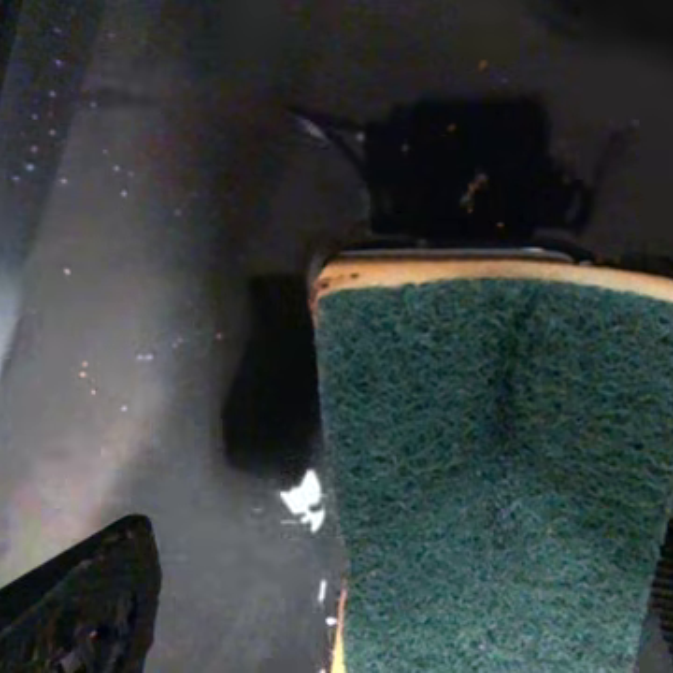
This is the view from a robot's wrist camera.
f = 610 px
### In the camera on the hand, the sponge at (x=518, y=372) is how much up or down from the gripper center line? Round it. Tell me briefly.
Nudge it 0.03 metres up.

